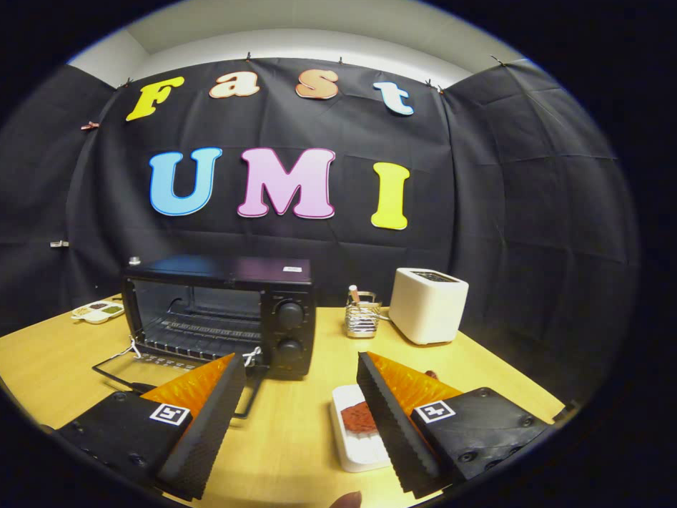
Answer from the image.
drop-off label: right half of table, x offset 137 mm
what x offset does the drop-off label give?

137 mm

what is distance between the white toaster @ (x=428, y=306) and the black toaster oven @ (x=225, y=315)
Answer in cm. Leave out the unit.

46.5

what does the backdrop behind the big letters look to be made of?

Black fabric

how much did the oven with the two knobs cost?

Can't tell from the photo.

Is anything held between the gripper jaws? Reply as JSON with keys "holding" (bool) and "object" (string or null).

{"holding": false, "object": null}

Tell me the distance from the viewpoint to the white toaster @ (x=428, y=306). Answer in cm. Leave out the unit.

46.2

